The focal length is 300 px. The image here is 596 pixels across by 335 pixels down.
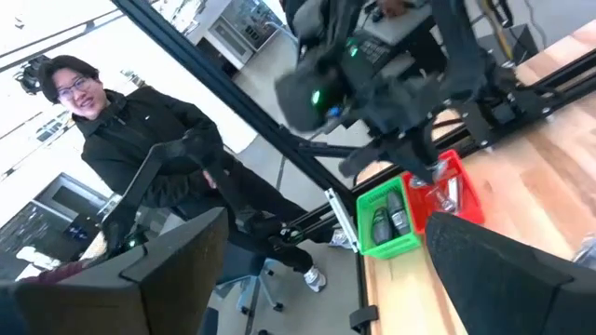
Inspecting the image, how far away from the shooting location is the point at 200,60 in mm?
539

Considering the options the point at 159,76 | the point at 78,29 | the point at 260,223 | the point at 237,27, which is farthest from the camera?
the point at 237,27

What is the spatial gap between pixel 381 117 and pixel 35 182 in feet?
14.493

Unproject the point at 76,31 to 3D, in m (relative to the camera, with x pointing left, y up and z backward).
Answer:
(2.033, 1.263, -2.750)

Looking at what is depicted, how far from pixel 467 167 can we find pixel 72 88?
122.0 cm

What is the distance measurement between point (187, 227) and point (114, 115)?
1.206 meters

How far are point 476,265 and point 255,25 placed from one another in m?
5.141

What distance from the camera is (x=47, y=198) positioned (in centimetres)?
354.4

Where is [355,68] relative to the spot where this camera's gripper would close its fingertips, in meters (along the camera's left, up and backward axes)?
(-0.056, 0.136, -0.244)

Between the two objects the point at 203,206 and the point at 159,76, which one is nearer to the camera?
the point at 203,206

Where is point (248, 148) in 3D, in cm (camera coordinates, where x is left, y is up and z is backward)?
(77.2, 31.2, -468.0)

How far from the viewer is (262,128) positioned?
0.609 meters

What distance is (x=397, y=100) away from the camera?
34.4 cm

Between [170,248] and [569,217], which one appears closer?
[170,248]

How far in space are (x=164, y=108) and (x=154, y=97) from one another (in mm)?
60

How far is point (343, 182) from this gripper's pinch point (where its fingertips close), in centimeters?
64.5

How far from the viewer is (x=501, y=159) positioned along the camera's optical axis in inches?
21.83

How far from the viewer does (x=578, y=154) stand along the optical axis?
1.521 ft

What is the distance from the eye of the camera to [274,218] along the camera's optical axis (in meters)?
0.838

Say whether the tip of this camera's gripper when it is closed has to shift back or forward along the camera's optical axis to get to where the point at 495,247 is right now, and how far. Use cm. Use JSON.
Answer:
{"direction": "back", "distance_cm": 3.5}

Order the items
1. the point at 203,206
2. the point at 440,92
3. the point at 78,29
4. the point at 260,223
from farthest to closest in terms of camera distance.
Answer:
the point at 78,29
the point at 203,206
the point at 260,223
the point at 440,92

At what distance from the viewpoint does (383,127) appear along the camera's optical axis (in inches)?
14.54

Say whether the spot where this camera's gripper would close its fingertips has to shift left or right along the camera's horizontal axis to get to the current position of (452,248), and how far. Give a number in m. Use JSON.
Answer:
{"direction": "right", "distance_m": 0.036}

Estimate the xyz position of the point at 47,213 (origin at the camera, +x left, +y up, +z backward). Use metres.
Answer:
(2.933, -0.526, -3.497)

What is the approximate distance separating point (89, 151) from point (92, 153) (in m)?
0.012

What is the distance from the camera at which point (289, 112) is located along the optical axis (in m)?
0.362

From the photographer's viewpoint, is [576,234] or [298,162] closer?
[576,234]
